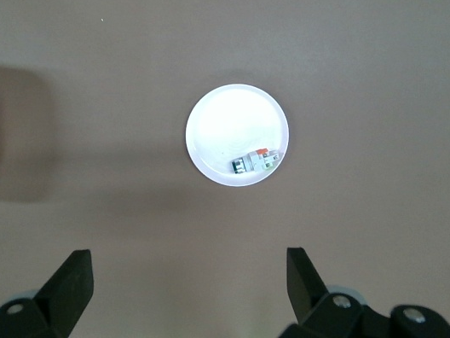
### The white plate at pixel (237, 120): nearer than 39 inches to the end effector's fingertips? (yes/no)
Yes

